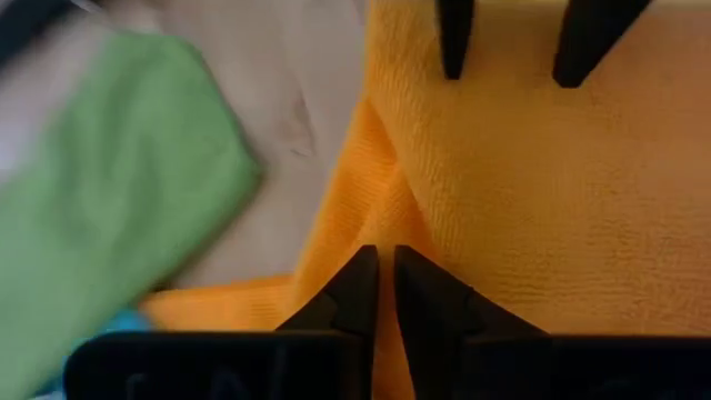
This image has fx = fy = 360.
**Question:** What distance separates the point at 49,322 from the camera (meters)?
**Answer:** 0.204

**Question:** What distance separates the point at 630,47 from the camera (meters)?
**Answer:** 0.130

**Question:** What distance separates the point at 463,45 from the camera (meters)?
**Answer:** 0.093

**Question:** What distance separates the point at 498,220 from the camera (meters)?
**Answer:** 0.116

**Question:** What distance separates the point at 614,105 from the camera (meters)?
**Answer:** 0.126

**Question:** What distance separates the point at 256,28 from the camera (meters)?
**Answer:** 0.228

